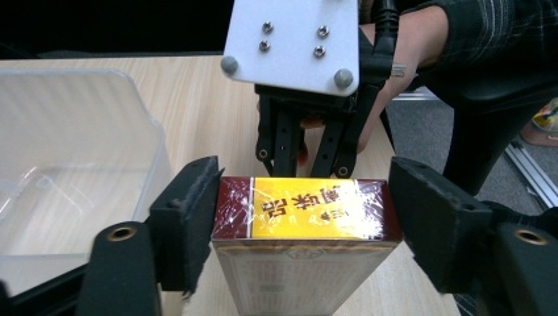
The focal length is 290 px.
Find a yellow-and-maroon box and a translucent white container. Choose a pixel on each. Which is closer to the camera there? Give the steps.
Yellow-and-maroon box: at (307, 232), depth ~ 8.0 cm
Translucent white container: at (86, 167), depth ~ 25.7 cm
Depths: 8.0 < 25.7
Answer: yellow-and-maroon box
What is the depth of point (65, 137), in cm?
23.6
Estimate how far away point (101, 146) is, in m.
0.243
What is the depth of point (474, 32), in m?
0.238
